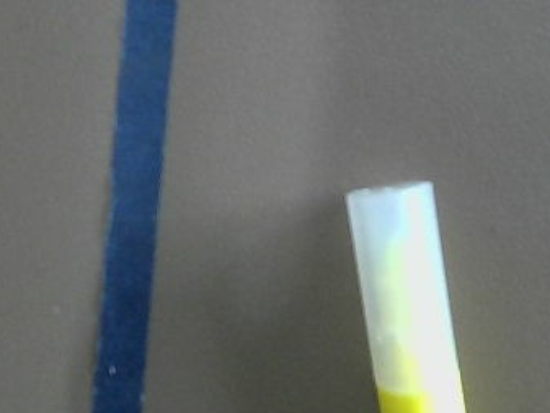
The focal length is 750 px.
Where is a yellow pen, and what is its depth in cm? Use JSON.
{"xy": [394, 219], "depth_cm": 13.3}
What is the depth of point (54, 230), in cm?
14.7
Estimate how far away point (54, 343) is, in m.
0.15
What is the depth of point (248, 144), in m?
0.14
